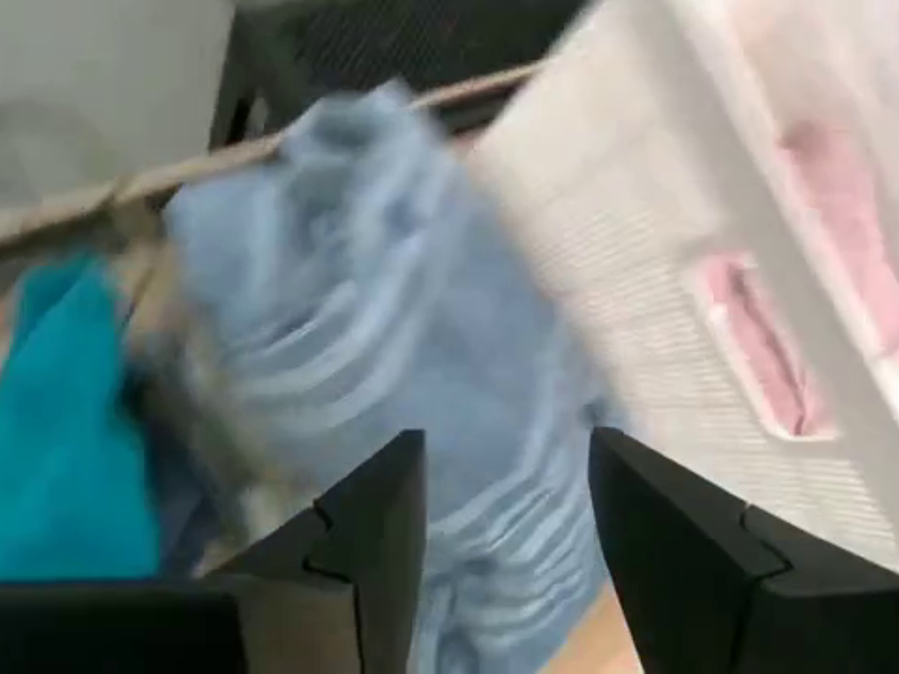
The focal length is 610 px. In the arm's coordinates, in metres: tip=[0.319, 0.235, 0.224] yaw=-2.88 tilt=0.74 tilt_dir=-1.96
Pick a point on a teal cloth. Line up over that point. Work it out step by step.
Teal cloth: pixel (45, 517)
Spot straight below the gripper: (316, 463)
Offset right in the image ≈ -0.083 m
Offset up in the image ≈ -0.018 m
Image right, in the arm's axes = (cos(yaw), sin(yaw)) = (cos(-2.88), sin(-2.88)) = (-0.966, -0.259)
Image up, in the arm's axes = (-sin(yaw), cos(yaw)) = (0.259, -0.966)
Move = offset right * image right + offset up * image up = -0.083 * (-0.966, -0.259) + (-0.018) * (0.259, -0.966) = (0.076, 0.039) m
New position = tip + move = (0.319, 0.235) + (0.076, 0.039) = (0.395, 0.274) m
Length of the move = sqrt(0.076^2 + 0.039^2) = 0.085 m
Already lined up (within 0.02 m)? 0.085 >= 0.02, so no
